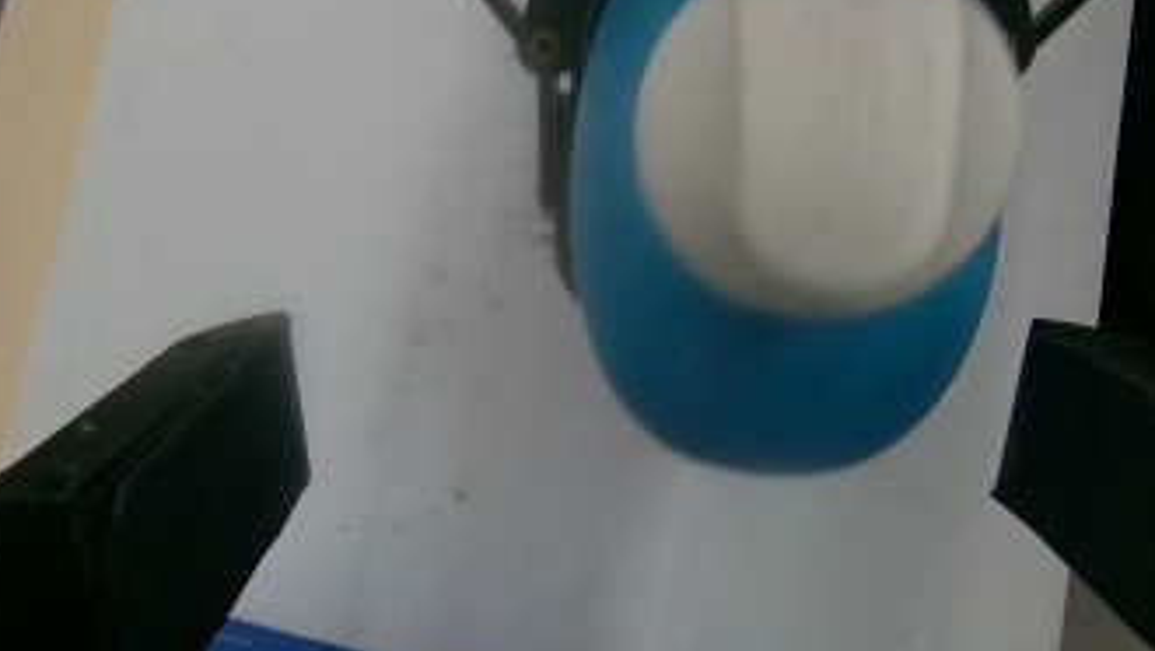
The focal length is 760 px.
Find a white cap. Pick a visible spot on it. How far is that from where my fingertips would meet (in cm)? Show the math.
Where the fingertips would meet: at (639, 369), depth: about 11.4 cm
White cap: at (827, 110), depth: about 6.0 cm
Forward = object depth - fingertip depth = 6.0 - 11.4 = -5.4 cm
Right of the fingertips: about 1.0 cm
Down from the fingertips: about -2.4 cm
Straight-line distance = sqrt(forward^2 + right^2 + down^2) = sqrt((-5.4)^2 + 1.0^2 + (-2.4)^2) = 6.0 cm
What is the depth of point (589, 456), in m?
0.34
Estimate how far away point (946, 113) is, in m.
0.06
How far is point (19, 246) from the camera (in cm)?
41.6
